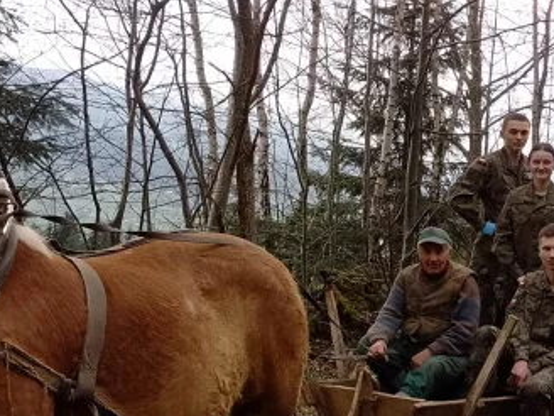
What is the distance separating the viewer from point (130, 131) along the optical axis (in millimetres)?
7796

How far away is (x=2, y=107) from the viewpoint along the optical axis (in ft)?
28.8

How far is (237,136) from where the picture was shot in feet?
23.9

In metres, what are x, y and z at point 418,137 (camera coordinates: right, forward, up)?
(1.56, 10.08, 0.77)

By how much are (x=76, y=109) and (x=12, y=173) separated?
3.14ft

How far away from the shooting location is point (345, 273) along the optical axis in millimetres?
10982

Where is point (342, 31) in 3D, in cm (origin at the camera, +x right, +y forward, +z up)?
(105, 1458, 276)

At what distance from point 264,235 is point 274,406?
7.22 meters

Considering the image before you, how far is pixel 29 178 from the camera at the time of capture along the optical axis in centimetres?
880

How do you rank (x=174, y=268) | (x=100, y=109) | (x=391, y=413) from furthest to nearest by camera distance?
(x=100, y=109), (x=391, y=413), (x=174, y=268)

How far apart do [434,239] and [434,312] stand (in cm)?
48

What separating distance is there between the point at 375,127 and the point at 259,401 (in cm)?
998

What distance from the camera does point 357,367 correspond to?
511 cm

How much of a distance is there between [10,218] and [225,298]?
1021mm

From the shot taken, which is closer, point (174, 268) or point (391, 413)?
point (174, 268)

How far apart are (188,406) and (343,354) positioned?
2031mm

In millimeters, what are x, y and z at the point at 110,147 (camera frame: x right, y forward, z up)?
(-1554, 9116, 567)

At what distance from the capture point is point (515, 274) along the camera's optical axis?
681cm

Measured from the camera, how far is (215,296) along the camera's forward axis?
12.5ft

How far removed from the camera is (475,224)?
7.54 meters

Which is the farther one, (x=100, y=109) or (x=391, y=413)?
(x=100, y=109)

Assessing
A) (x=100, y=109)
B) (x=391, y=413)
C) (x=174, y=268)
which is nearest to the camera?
(x=174, y=268)
